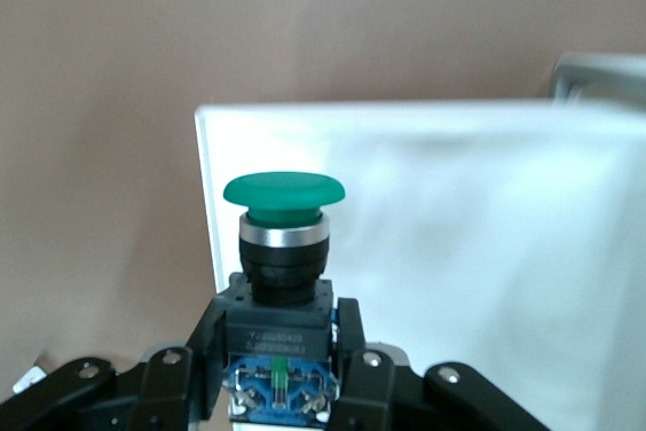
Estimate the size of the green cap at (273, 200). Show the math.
Physical span ~ 3.4 cm
Opposite edges: (227, 200), (339, 200)
Span in pixels = 339 - 227 = 112 px
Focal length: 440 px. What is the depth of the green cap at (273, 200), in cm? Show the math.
Distance = focal length * physical span / span in pixels = 440 * 3.4 / 112 = 13.4 cm
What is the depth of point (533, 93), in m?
0.283
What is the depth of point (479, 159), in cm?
27.6
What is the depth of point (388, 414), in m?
0.092
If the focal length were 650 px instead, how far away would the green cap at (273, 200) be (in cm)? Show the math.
Distance = focal length * physical span / span in pixels = 650 * 3.4 / 112 = 19.7 cm
